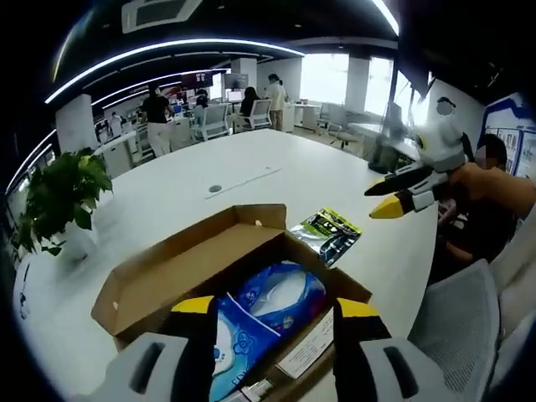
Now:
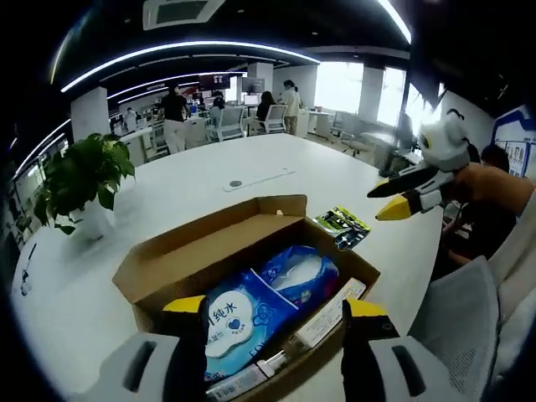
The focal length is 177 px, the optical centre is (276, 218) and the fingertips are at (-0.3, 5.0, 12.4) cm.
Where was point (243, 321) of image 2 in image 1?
[223, 350]
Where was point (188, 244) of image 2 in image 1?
[164, 265]
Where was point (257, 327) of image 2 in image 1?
[238, 355]
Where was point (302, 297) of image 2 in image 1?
[284, 323]
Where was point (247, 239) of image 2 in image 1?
[225, 257]
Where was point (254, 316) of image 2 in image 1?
[234, 343]
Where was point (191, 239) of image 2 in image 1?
[166, 259]
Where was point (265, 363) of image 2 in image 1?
[249, 390]
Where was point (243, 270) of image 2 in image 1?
[219, 295]
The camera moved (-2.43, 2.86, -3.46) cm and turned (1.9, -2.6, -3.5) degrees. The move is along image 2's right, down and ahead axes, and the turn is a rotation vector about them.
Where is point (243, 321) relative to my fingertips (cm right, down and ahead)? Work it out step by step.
In image 1: (223, 350)
Lens distortion: too large to triangulate
Depth by eye ≈ 19.3 cm
Right of the camera ≈ -4.1 cm
Down from the camera ≈ 12.8 cm
From the fingertips = (right, down, depth) − fingertips = (-4.1, 12.8, 19.3) − (-0.3, 5.0, 12.4) = (-3.8, 7.8, 6.9) cm
Is that point where the fingertips would close? no
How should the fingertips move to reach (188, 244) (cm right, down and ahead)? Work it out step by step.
In image 1: (164, 265)
Lens distortion: too large to triangulate
Depth by eye ≈ 31.4 cm
Right of the camera ≈ -17.2 cm
Down from the camera ≈ 5.1 cm
From the fingertips = (right, down, depth) − fingertips = (-17.2, 5.1, 31.4) − (-0.3, 5.0, 12.4) = (-16.9, 0.1, 19.0) cm
Is that point where the fingertips would close? no
